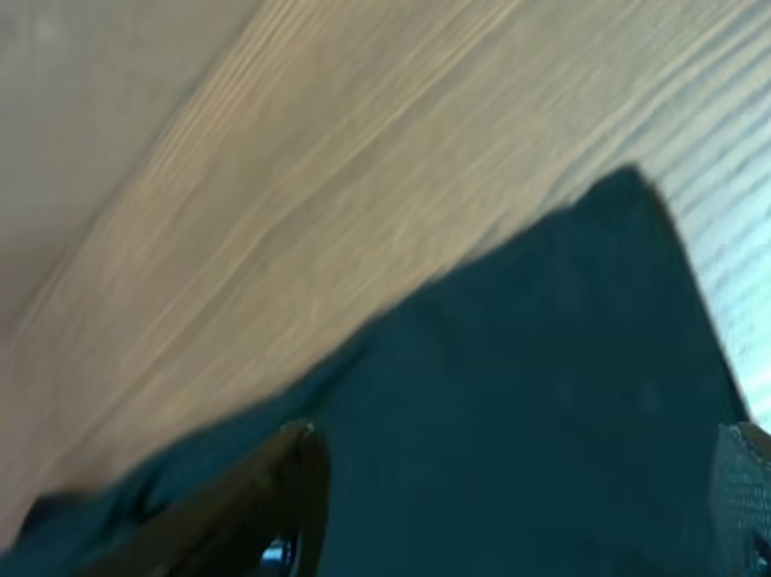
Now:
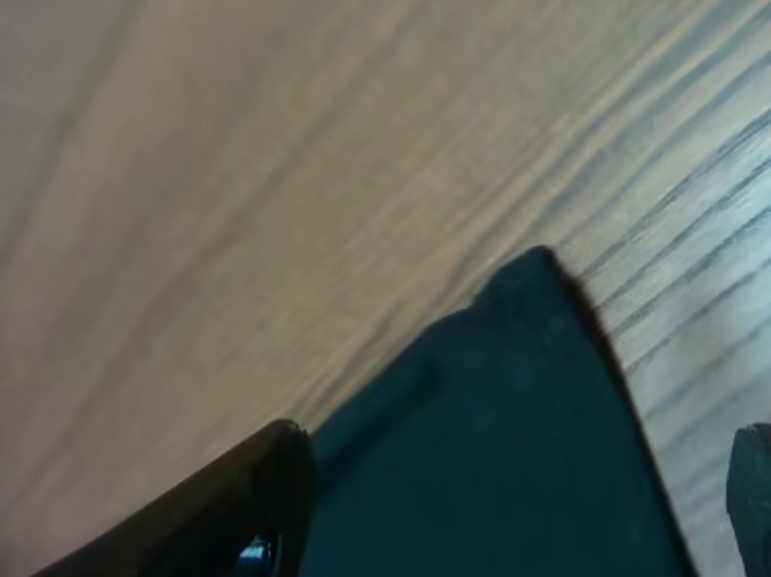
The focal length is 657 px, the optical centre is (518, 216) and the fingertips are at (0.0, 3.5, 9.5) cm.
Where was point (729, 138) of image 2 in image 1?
[756, 87]
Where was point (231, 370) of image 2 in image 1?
[350, 276]
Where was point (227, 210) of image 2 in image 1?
[351, 152]
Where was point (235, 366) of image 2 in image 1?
[355, 272]
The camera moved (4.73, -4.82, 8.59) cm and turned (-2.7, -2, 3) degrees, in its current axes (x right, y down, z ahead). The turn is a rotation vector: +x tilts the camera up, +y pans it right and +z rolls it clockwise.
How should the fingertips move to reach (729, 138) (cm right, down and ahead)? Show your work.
Same point in image 1: (756, 87)
Lens distortion: small
With the camera's turn undone = (756, 87) rotated by (2.7, 2, -3) degrees = (777, 39)
Shift in y = 39 − 138 = -99 px
Pixels from centre = 39 − 216 = -177 px
Depth = (focal length × move down − pixels from centre × move ahead) ÷ shift = (657 × (-4.82) − (-177) × 8.59) ÷ (-99) = (-3166.74 − (-1520.43)) ÷ (-99) = -1646.31 ÷ (-99) = 16.6 cm
Right of the camera = (x − centre x) × depth ÷ focal length = (729 − 518) × 16.6 ÷ 657 = 5.3 cm
Down from the camera = (y − centre y) × depth ÷ focal length = (138 − 216) × 16.6 ÷ 657 = -2.0 cm
From the fingertips = (right, down, depth) − fingertips = (5.3, -2.0, 16.6) − (0.0, 3.5, 9.5) = (5.3, -5.5, 7.1) cm
Between the fingers? no
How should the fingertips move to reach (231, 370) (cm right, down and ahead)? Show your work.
Same point in image 1: (350, 276)
Lens distortion: small
With the camera's turn undone = (350, 276) rotated by (2.7, 2, -3) degrees = (377, 253)
Shift in x = 377 − 231 = 146 px
Pixels from centre = 377 − 518 = -141 px
Depth = (focal length × move right − pixels from centre × move ahead) ÷ shift = (657 × 4.73 − (-141) × 8.59) ÷ 146 = (3107.61 − (-1211.19)) ÷ 146 = 4318.8 ÷ 146 = 29.6 cm
Right of the camera ≈ -13.1 cm
Down from the camera ≈ 7.0 cm
From the fingertips = (right, down, depth) − fingertips = (-13.1, 7.0, 29.6) − (0.0, 3.5, 9.5) = (-13.1, 3.5, 20.1) cm
Between the fingers? no
